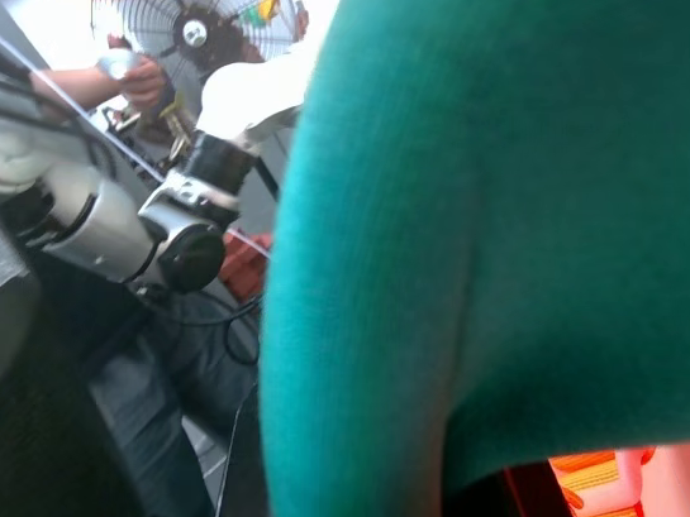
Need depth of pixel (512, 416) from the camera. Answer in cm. 6.3 cm
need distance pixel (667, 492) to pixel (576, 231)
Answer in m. 0.230 m
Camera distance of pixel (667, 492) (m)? 0.224 m
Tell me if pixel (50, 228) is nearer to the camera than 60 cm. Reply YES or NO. YES
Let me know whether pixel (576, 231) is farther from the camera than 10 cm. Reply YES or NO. NO
